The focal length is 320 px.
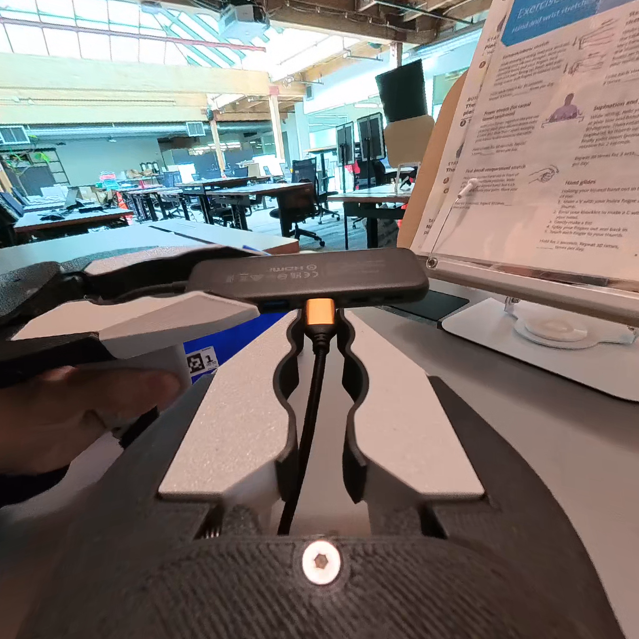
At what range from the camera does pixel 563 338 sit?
14.24 inches

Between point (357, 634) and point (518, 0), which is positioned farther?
point (518, 0)

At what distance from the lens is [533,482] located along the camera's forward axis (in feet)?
0.21

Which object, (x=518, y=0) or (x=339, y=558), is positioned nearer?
(x=339, y=558)

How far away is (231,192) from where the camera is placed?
356.6 centimetres

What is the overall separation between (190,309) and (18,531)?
23.7cm

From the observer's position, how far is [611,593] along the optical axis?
0.16 m

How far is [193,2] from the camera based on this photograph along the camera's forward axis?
4534 millimetres

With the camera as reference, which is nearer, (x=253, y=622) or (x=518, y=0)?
(x=253, y=622)

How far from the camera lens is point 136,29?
17.419 ft

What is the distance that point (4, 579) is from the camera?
190 mm

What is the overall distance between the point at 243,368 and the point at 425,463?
0.184ft

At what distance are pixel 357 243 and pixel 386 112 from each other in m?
2.29

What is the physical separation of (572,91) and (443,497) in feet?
1.25

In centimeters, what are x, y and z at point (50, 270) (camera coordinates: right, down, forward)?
(-15.0, -2.6, 18.1)

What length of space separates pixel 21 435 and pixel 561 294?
1.232 ft

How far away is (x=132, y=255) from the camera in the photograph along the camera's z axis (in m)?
0.19

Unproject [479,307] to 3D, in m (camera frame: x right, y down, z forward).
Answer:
(0.238, -0.015, 0.474)

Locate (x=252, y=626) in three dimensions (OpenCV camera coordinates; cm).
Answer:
(-0.9, 4.2, 4.0)

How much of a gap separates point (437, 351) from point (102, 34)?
730.0 centimetres

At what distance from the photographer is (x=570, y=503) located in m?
0.20
